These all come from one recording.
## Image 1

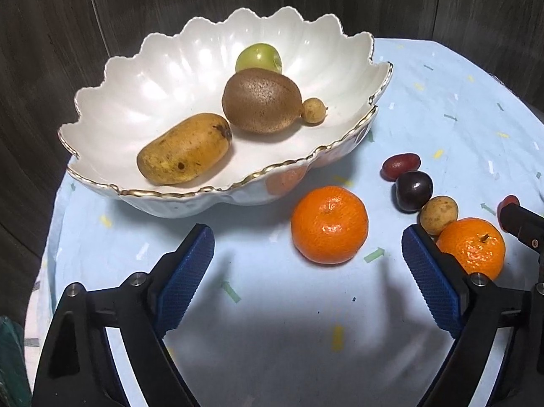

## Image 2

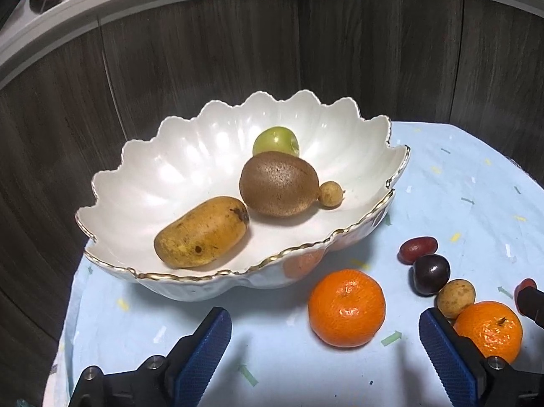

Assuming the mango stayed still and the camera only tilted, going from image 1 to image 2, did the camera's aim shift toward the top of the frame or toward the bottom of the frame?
Toward the top of the frame.
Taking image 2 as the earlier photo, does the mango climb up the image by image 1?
Yes.
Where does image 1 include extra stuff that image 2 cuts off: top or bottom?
Bottom.
